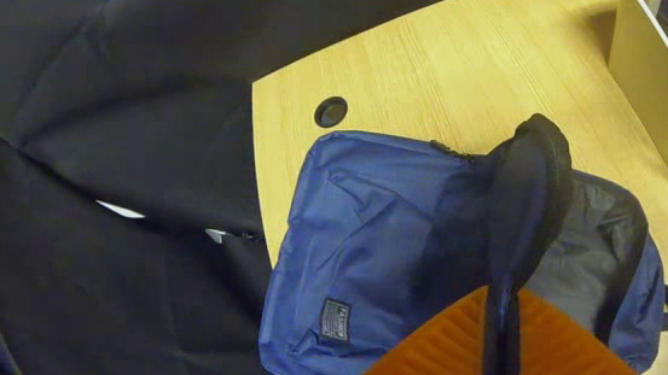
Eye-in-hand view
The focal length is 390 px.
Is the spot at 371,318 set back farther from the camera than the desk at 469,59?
no
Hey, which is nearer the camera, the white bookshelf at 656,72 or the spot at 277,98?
the white bookshelf at 656,72
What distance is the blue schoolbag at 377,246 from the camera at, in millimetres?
372 mm
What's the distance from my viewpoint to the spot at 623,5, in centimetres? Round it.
29 cm
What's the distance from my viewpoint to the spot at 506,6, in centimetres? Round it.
51 cm
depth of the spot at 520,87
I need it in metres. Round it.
0.46 m
